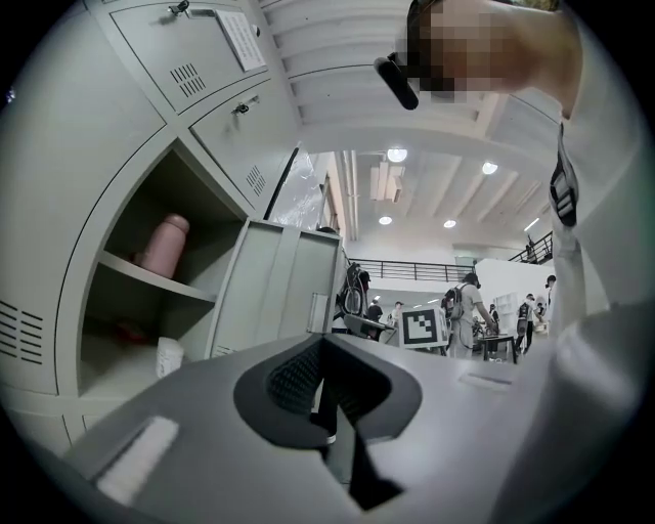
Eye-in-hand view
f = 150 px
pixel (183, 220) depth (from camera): 26.9 cm.
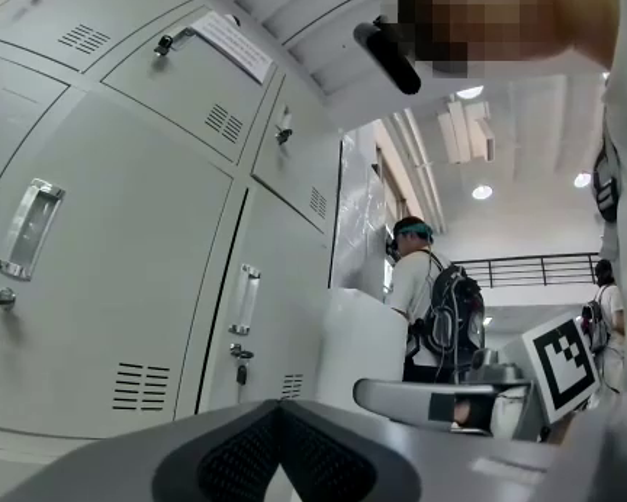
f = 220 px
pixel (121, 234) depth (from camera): 20.7 cm.
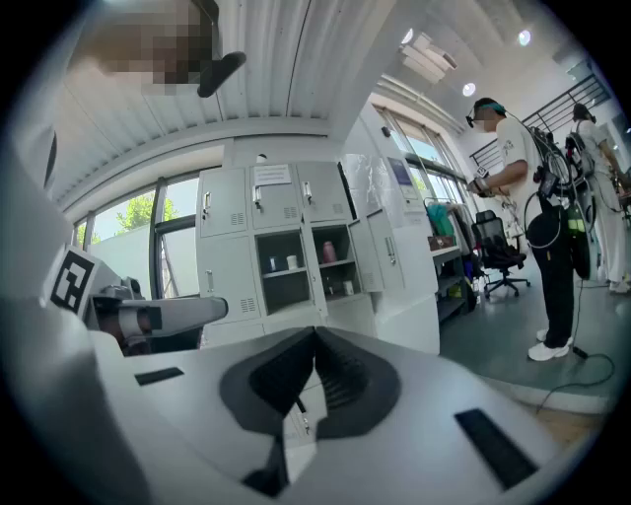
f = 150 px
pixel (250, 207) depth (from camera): 75.8 cm.
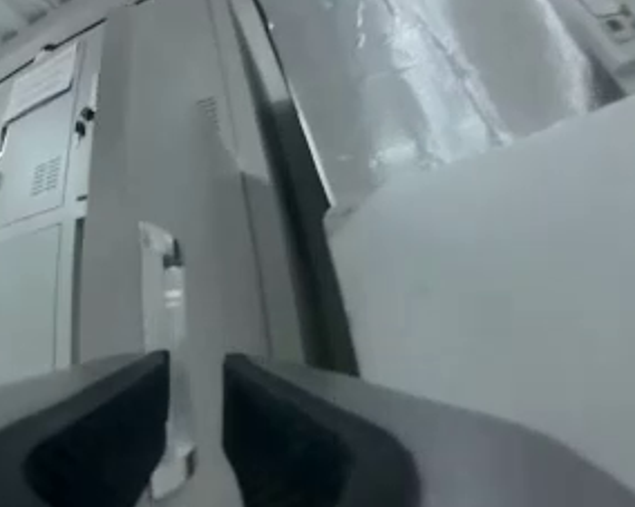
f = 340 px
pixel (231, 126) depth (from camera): 40.7 cm.
